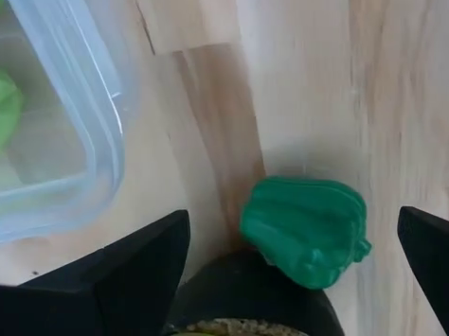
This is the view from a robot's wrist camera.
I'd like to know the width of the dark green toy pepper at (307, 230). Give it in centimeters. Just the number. 5.7
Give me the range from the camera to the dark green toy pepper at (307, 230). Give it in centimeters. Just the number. 12.5
